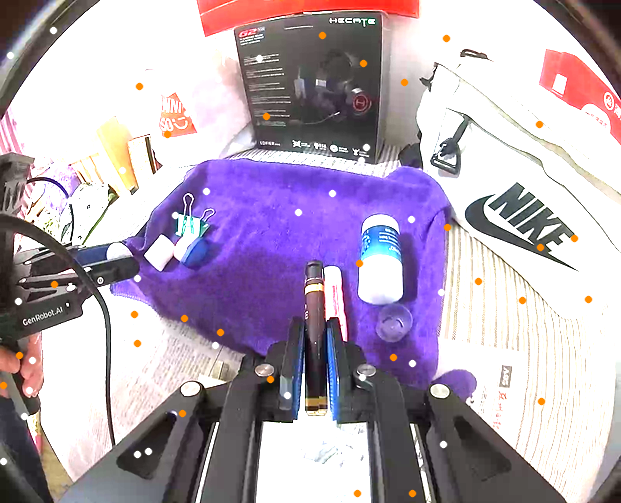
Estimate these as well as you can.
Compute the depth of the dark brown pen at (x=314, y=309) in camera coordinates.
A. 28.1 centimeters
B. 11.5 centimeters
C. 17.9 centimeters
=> B.
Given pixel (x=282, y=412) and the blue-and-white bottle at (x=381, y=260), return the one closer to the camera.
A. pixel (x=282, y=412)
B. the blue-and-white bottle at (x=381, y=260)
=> A.
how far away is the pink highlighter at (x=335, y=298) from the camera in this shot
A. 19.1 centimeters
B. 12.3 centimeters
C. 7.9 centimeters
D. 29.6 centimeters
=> A.
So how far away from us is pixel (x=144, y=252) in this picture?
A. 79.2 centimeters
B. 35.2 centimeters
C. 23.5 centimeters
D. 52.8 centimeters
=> C.
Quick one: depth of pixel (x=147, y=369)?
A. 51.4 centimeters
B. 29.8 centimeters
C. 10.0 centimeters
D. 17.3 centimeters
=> D.
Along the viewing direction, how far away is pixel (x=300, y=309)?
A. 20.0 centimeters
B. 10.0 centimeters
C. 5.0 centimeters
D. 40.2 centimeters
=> A.
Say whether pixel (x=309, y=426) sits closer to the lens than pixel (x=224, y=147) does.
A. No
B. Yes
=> B.
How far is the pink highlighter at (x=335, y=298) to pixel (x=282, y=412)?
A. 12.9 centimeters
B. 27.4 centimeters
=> A.
